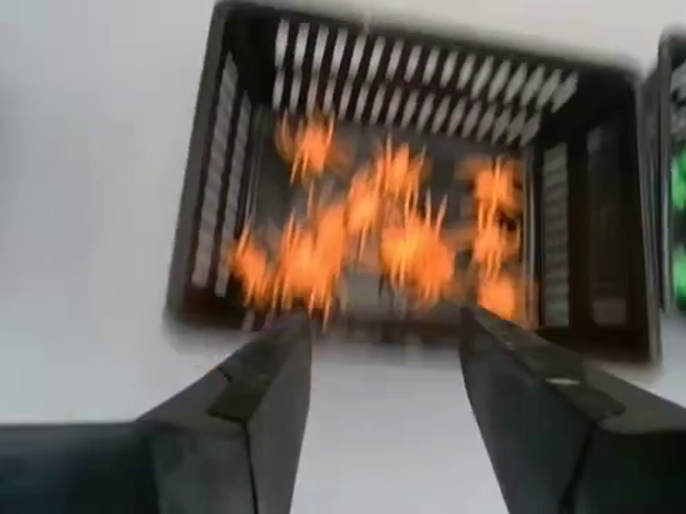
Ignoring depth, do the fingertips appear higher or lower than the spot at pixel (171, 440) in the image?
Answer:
Higher
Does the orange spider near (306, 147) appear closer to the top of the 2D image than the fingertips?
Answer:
Yes
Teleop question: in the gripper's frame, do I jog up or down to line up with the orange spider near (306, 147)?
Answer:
Up
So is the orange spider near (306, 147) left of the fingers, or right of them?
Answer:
Left
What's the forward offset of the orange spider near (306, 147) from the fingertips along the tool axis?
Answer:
0.109 m
